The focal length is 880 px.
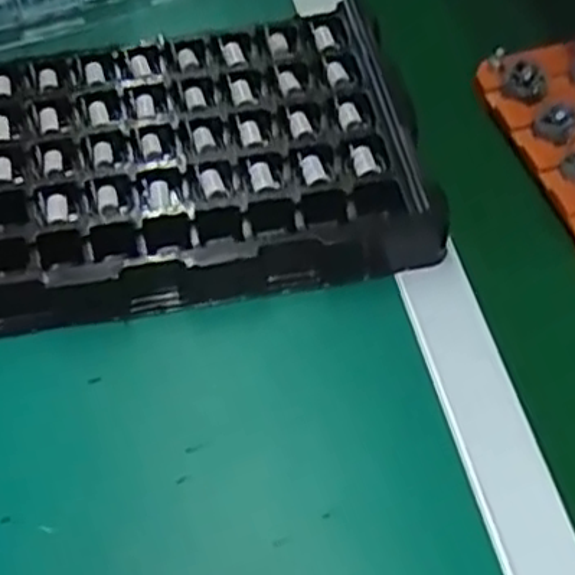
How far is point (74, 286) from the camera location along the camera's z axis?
486mm

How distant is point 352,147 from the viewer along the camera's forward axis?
22.13 inches

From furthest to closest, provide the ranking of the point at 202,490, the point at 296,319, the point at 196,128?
1. the point at 196,128
2. the point at 296,319
3. the point at 202,490

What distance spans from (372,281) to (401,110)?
11.6cm

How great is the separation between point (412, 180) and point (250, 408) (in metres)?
0.17

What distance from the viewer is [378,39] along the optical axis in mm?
626

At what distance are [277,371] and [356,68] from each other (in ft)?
0.73

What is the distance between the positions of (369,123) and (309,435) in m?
0.21

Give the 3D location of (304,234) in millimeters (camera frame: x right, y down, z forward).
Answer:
(9, -29, 518)

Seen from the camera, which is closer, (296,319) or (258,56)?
(296,319)

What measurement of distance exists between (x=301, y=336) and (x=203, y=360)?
0.06 metres

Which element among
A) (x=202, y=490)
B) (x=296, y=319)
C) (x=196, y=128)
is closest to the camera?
(x=202, y=490)

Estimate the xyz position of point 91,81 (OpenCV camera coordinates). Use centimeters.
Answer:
(-13.2, -13.6, 60.4)

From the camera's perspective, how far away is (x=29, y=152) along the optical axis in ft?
1.83

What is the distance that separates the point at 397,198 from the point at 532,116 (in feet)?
0.43

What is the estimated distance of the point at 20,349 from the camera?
0.50m

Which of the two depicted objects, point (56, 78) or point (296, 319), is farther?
point (56, 78)

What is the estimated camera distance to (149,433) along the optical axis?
18.13 inches

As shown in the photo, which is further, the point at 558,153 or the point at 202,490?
the point at 558,153

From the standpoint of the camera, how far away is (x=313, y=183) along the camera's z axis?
0.55 metres

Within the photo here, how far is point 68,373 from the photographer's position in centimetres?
48.6

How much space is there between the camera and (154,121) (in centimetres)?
57.8

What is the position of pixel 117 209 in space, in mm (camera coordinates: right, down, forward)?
(-102, -45, 530)
